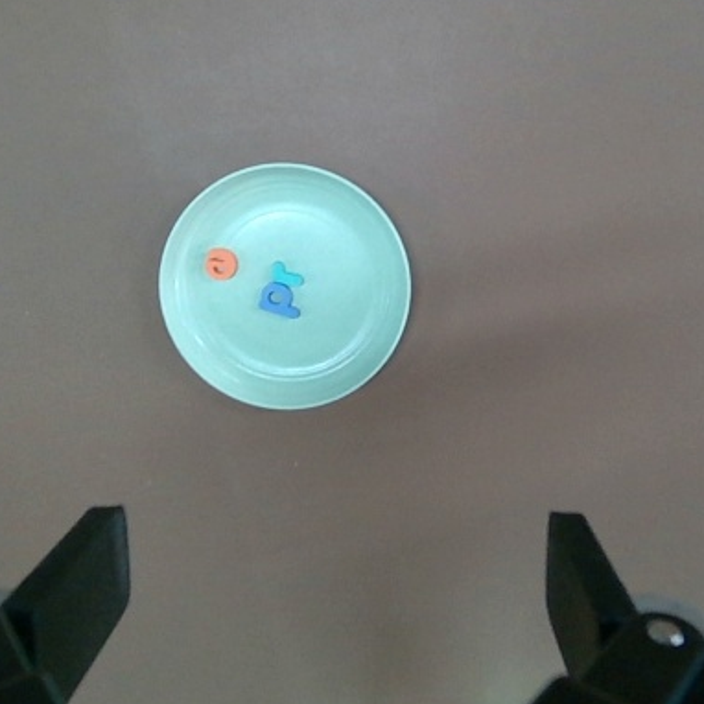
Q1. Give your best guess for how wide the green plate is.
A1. About 0.199 m

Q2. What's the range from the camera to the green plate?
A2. About 0.587 m

